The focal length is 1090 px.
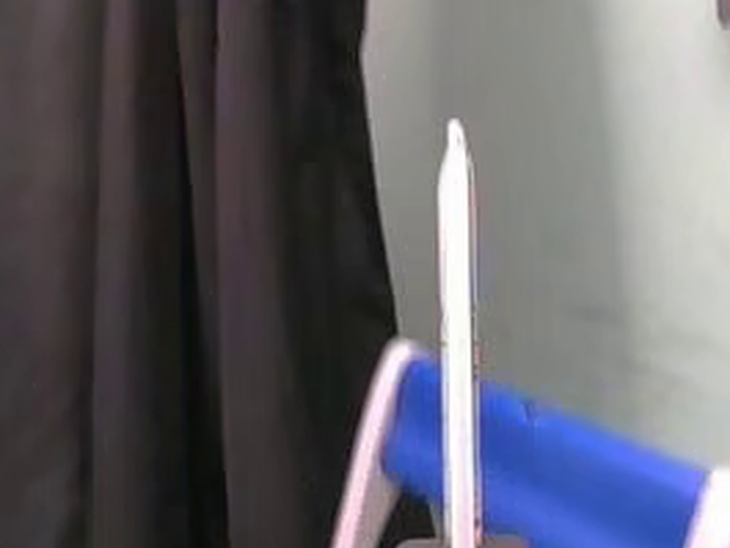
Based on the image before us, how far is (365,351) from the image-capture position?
116.5cm

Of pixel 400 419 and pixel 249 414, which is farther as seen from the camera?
pixel 249 414

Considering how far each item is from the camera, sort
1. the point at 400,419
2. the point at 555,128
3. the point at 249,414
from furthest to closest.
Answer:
the point at 555,128 → the point at 249,414 → the point at 400,419

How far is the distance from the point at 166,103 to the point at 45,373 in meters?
0.336

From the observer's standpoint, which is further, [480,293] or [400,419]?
[480,293]

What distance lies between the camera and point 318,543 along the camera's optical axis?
3.390 ft

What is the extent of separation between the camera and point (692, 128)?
0.934 m

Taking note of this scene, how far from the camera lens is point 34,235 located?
1.215 metres

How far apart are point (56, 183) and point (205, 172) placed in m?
0.241

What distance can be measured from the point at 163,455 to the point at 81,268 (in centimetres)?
22.8

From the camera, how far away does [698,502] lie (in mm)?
426

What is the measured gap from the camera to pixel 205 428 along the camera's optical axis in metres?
1.148

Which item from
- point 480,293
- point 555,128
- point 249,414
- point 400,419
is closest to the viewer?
point 400,419

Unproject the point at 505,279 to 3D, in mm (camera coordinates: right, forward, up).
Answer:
(160, 1239, -5)

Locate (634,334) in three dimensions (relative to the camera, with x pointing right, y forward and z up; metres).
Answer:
(0.258, 1.040, -0.057)

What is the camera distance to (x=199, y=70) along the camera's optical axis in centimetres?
104.8

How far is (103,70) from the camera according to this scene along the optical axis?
1.156m

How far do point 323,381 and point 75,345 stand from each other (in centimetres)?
28.4

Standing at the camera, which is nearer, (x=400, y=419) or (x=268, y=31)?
(x=400, y=419)

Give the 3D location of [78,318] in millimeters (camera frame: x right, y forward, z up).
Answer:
(-312, 1202, -46)

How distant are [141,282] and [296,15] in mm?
313

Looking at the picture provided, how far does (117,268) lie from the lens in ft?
3.664

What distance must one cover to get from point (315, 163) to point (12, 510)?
1.698 ft
